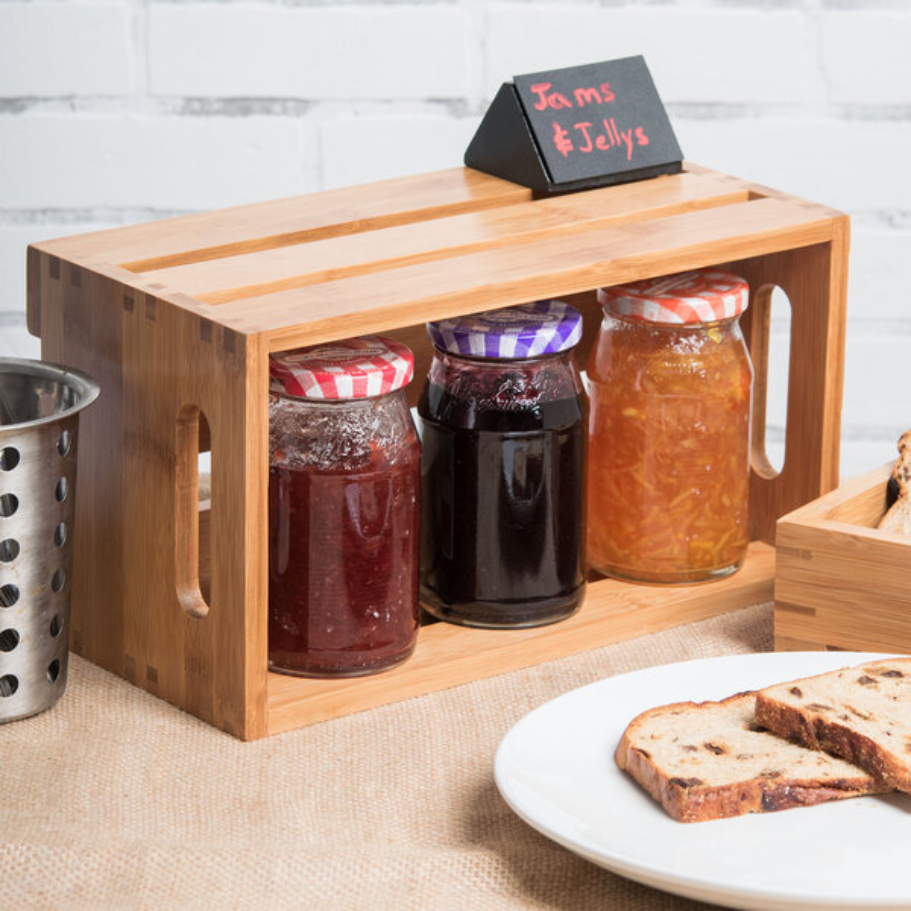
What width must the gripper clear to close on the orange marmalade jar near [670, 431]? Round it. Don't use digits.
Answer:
Three inches
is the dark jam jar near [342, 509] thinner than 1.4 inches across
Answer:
No
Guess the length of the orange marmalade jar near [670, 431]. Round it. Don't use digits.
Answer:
Five inches
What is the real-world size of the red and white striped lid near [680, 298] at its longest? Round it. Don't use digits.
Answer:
Three inches
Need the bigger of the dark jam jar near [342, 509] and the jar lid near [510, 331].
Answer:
The dark jam jar
